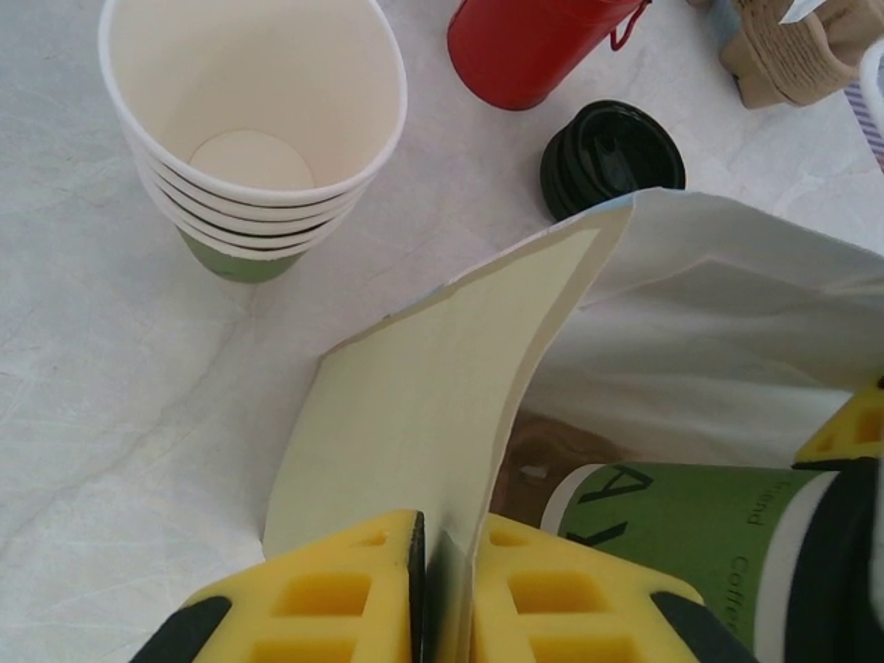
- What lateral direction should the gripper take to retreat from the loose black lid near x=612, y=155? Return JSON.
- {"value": "left"}
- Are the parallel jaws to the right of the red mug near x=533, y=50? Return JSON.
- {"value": false}
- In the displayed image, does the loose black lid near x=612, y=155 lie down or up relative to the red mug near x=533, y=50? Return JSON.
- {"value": "down"}
